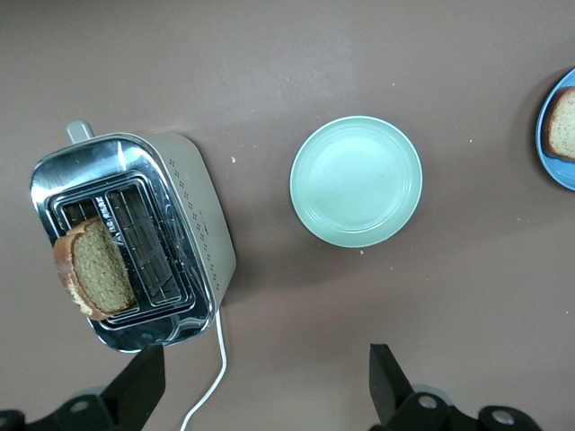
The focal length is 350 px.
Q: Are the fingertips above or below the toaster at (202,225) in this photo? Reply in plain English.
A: The fingertips appear below the toaster at (202,225) in the photo.
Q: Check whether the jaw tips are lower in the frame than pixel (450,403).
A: No.
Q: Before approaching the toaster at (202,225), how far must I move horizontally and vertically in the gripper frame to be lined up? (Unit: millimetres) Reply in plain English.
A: Move 97 mm left and 32 mm up.
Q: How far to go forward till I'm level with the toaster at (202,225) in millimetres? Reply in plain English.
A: I'd say 263 mm.
